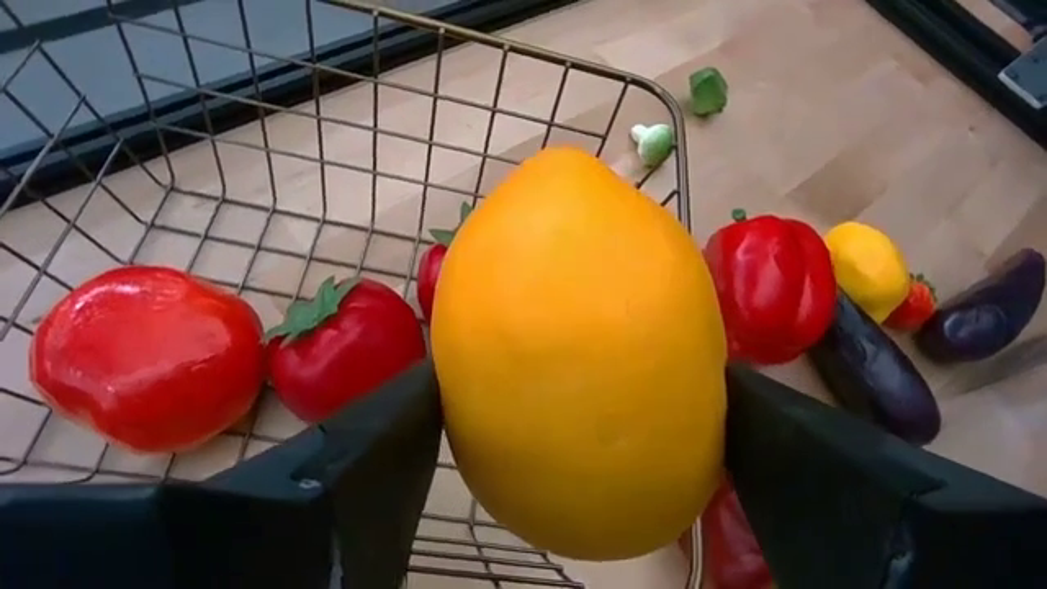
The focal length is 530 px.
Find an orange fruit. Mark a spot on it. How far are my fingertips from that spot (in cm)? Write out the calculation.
Where the fingertips would meet: at (577, 392), depth ~ 11.0 cm
Orange fruit: at (576, 347), depth ~ 8.1 cm
Forward = object depth - fingertip depth = 8.1 - 11.0 = -2.9 cm
Right of the fingertips ~ -0.3 cm
Down from the fingertips ~ -1.2 cm
Total distance = sqrt(forward**2 + right**2 + down**2) = sqrt((-2.9)**2 + (-0.3)**2 + (-1.2)**2) = 3.2 cm
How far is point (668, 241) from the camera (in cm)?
9.0
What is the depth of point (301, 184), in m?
0.32
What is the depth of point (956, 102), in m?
0.51
